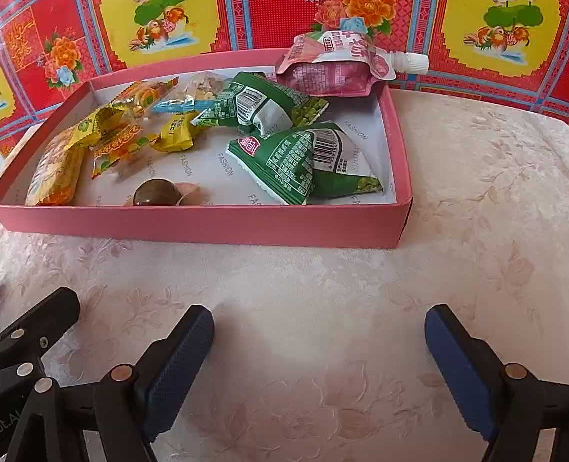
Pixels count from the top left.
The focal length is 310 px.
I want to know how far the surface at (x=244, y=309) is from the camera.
The depth is 12.6 cm.
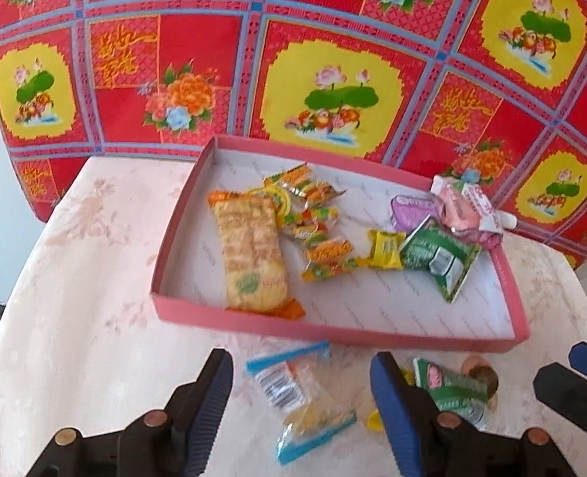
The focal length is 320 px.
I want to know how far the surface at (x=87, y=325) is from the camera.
The depth is 16.8 cm.
